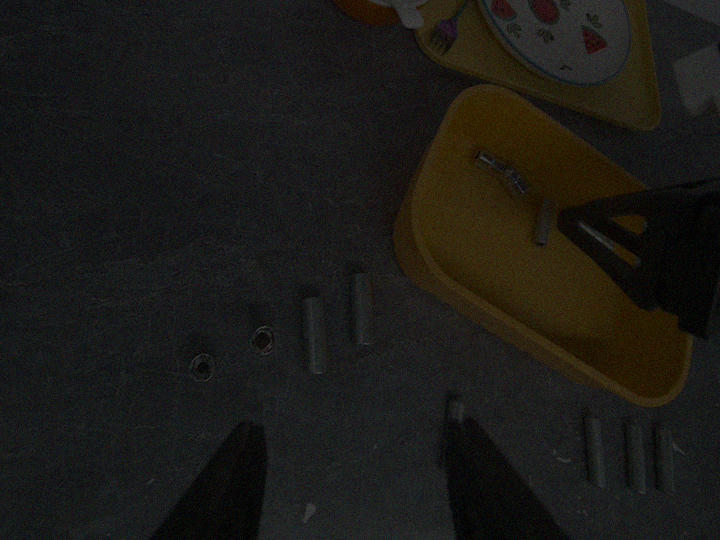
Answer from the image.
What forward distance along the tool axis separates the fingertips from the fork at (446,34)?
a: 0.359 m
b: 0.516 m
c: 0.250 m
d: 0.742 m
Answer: a: 0.359 m
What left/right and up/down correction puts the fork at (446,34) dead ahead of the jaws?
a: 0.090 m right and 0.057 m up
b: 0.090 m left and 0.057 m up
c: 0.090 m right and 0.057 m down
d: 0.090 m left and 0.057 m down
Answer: a: 0.090 m right and 0.057 m up
